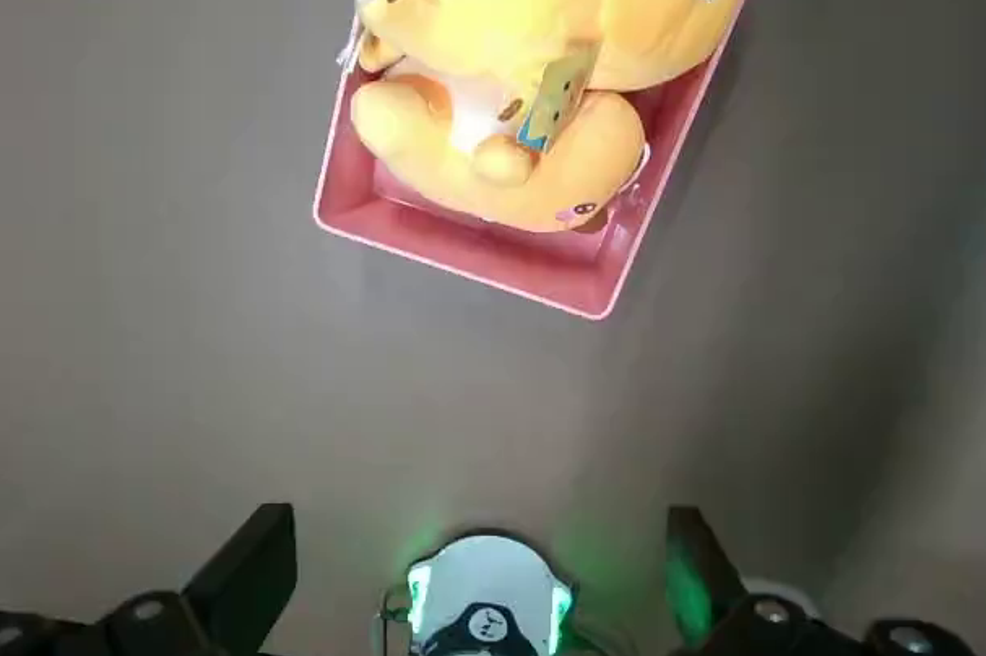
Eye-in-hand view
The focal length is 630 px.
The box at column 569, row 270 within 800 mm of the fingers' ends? Yes
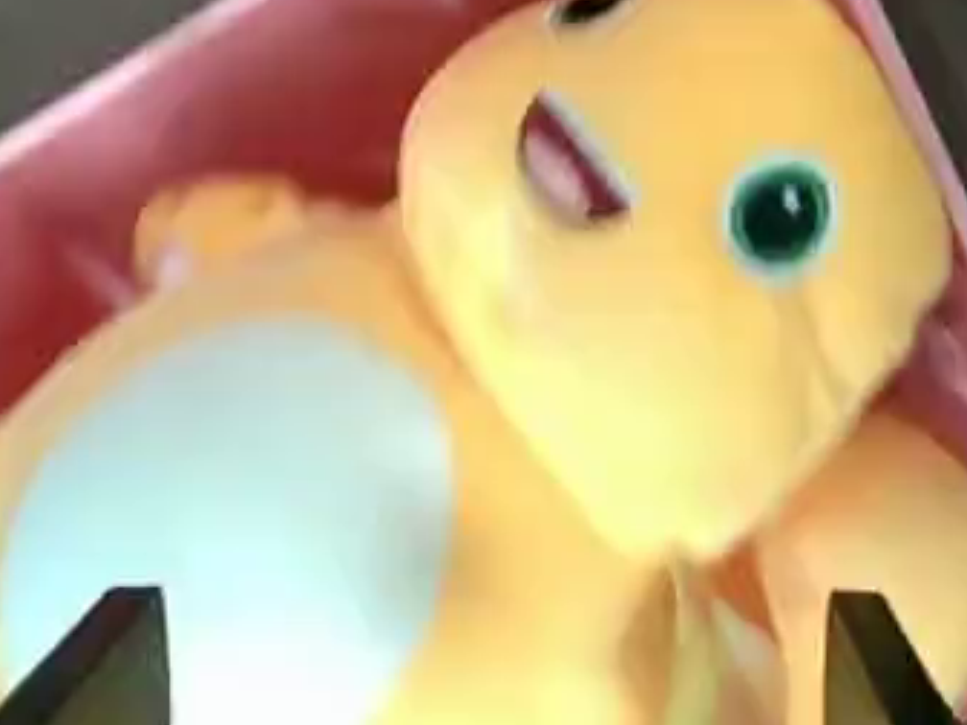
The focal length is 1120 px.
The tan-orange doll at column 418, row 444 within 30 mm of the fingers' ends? No
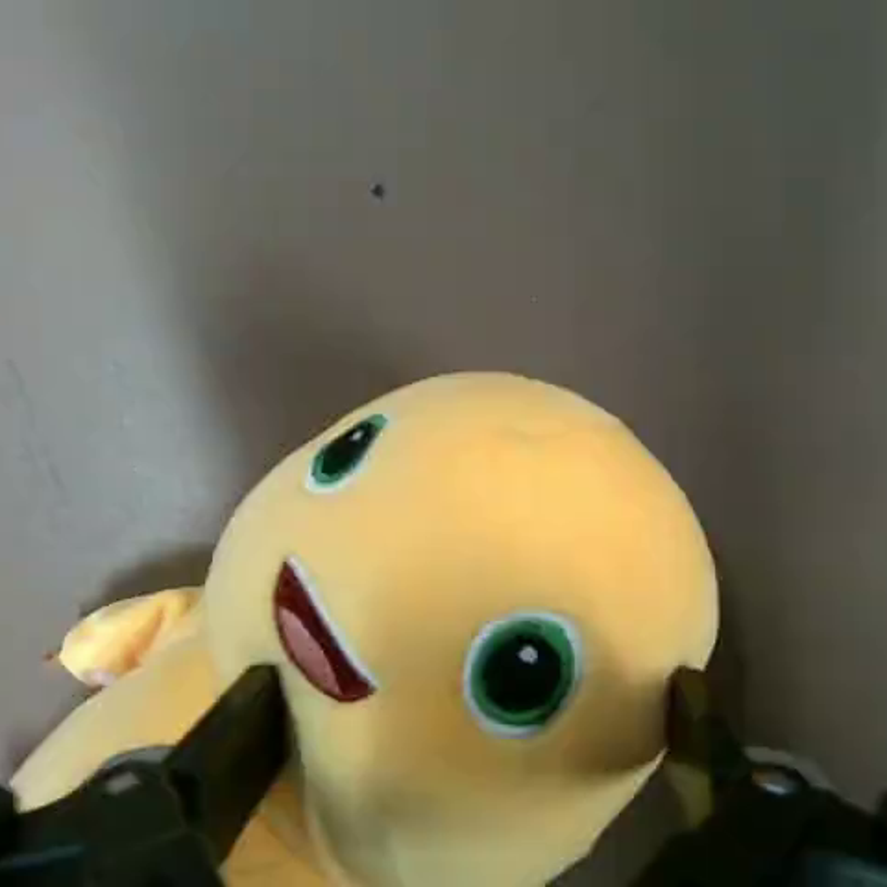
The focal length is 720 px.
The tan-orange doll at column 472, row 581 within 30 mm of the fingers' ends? No
